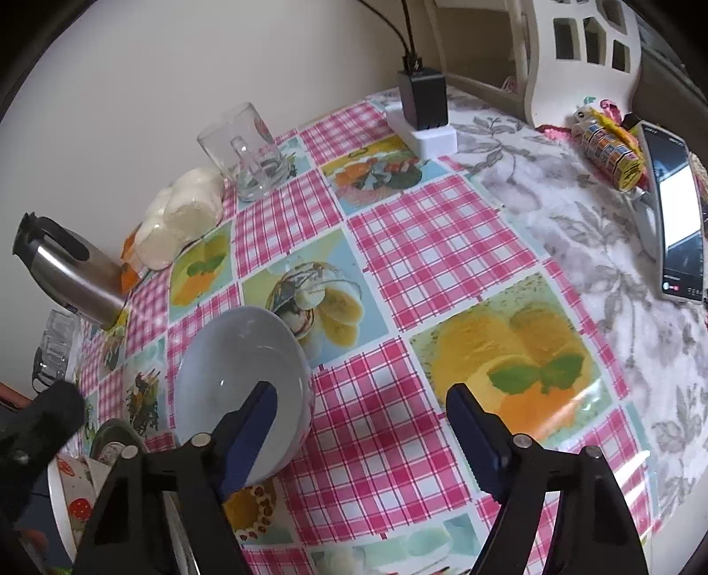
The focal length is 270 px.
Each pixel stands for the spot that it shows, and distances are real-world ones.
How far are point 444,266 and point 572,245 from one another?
0.115 m

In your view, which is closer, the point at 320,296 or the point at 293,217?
the point at 320,296

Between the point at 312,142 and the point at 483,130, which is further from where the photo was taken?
the point at 312,142

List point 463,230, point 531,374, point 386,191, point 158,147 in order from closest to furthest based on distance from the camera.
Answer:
point 531,374, point 463,230, point 386,191, point 158,147

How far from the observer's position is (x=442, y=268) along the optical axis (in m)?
0.195

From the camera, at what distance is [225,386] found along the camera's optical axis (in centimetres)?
17.9

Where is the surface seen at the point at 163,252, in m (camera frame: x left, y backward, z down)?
(0.269, -0.299, -0.082)

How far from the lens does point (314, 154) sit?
0.321m

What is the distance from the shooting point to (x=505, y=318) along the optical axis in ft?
0.539

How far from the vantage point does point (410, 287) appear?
19.6 centimetres

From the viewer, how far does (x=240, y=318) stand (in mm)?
167

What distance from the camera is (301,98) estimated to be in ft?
1.186

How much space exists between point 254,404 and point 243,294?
0.176 m

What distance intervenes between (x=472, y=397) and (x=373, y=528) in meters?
0.117

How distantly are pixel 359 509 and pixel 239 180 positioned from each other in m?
0.361

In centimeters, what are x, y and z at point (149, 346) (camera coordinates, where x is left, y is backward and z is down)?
(26.6, -26.8, 4.4)

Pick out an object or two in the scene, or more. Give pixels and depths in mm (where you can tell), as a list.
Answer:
- phone [677, 212]
- power strip [423, 128]: 231 mm

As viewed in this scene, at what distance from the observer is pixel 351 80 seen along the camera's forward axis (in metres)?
0.357
